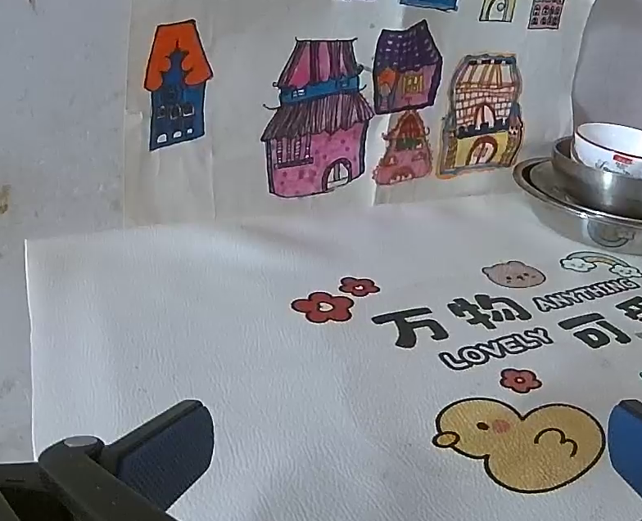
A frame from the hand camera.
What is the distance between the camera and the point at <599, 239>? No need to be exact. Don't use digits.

Forty centimetres

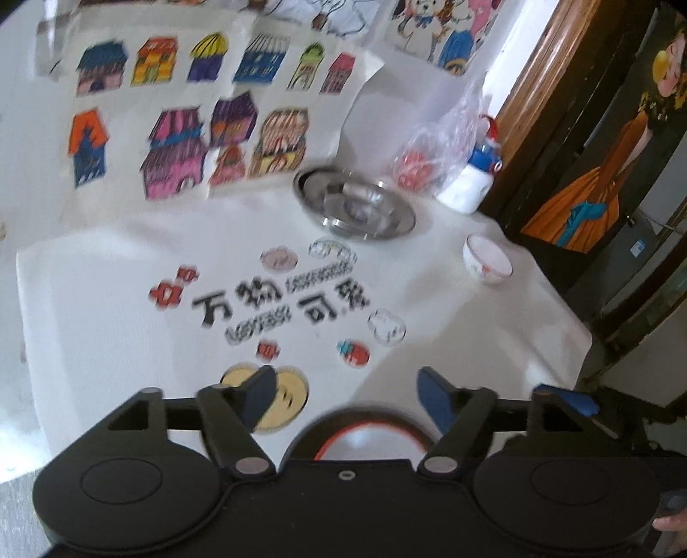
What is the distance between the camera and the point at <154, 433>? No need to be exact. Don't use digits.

Seven centimetres

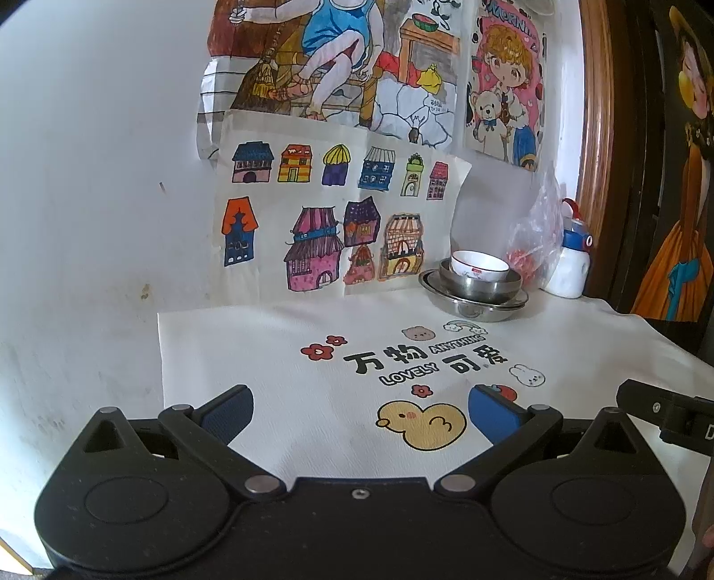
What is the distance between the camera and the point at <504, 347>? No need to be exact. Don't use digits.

Thirty-seven centimetres

